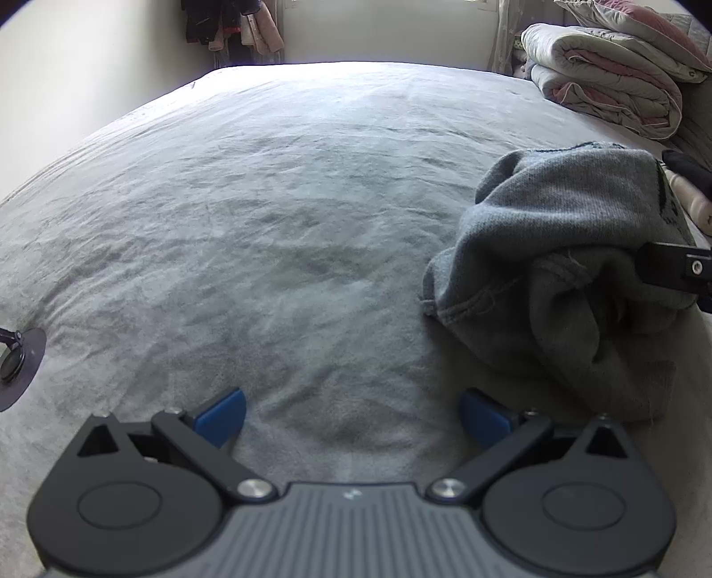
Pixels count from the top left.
From the viewpoint of this photo, the spot at (x=128, y=200) is 29.7 cm away.
The spot at (x=214, y=408) has a depth from the camera of 10.9 cm.
In camera coordinates, the spot at (x=167, y=134) has a depth of 48.6 cm.
Between the spot at (x=396, y=295) and the spot at (x=582, y=341), the lens is nearest to the spot at (x=582, y=341).
Of the spot at (x=431, y=111) and the spot at (x=358, y=452), the shallower in depth is the spot at (x=358, y=452).
Going straight from the spot at (x=128, y=200) to the spot at (x=214, y=408) covers 31.9 cm.
